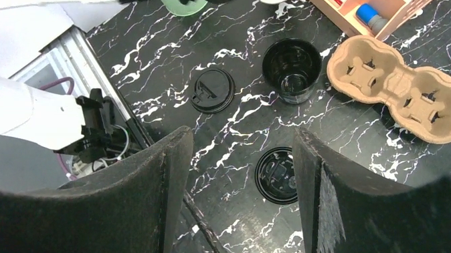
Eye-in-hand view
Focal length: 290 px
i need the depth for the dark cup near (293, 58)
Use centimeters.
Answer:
~47.1 centimeters
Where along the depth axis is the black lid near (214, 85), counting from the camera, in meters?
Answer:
~0.539 meters
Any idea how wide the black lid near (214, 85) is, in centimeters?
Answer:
~7.7 centimeters
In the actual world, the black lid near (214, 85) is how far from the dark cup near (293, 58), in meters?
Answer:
~0.159 meters
